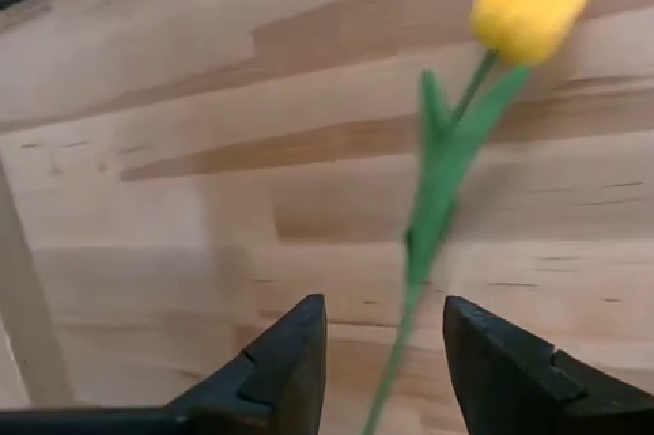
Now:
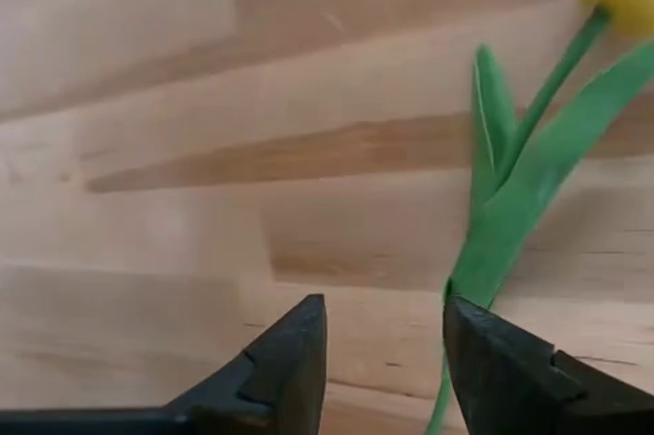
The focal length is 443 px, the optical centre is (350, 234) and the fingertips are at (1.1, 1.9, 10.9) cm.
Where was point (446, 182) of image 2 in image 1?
[402, 163]
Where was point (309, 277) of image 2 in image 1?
[307, 239]
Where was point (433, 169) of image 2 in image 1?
[392, 154]
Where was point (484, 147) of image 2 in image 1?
[428, 137]
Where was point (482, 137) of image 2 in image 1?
[426, 131]
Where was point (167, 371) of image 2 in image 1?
[188, 331]
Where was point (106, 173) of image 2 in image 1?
[139, 164]
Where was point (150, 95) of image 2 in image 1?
[181, 103]
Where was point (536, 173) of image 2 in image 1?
[462, 153]
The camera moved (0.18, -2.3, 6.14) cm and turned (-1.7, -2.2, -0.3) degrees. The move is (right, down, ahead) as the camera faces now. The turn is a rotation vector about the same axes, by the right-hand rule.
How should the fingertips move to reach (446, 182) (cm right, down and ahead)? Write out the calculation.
Match in image 1: (402, 163)
Lens distortion: small
With the camera's turn undone = (402, 163) rotated by (1.7, 2.2, 0.3) degrees = (420, 149)
Disparity in y = 149 - 182 = -33 px
Pixels from centre = 149 - 234 = -85 px
Depth = (focal length × move down - pixels from centre × move ahead) / disparity = (443 × (-2.3) - (-85) × 6.14) / (-33) = (-1018.9 - (-521.9)) / (-33) = -497 / (-33) = 15.1 cm
Right of the camera = (x - centre x) × depth / focal length = (446 - 350) × 15.1 / 443 = 3.3 cm
Down from the camera = (y - centre y) × depth / focal length = (182 - 234) × 15.1 / 443 = -1.8 cm
From the fingertips = (right, down, depth) - fingertips = (3.3, -1.8, 15.1) - (1.1, 1.9, 10.9) = (2.2, -3.7, 4.2) cm
Would closing now pinch that exact spot? no
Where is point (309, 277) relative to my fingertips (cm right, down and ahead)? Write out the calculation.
Match in image 1: (307, 239)
Lens distortion: small
With the camera's turn undone = (307, 239) rotated by (1.7, 2.2, 0.3) degrees = (324, 226)
Disparity in y = 226 - 277 = -51 px
Pixels from centre = 226 - 234 = -8 px
Depth = (focal length × move down - pixels from centre × move ahead) / disparity = (443 × (-2.3) - (-8) × 6.14) / (-51) = (-1018.9 - (-49.12)) / (-51) = -969.78 / (-51) = 19.0 cm
Right of the camera = (x - centre x) × depth / focal length = (309 - 350) × 19.0 / 443 = -1.8 cm
Down from the camera = (y - centre y) × depth / focal length = (277 - 234) × 19.0 / 443 = 1.8 cm
From the fingertips = (right, down, depth) - fingertips = (-1.8, 1.8, 19.0) - (1.1, 1.9, 10.9) = (-2.9, -0.1, 8.1) cm
Would closing now pinch that exact spot? no
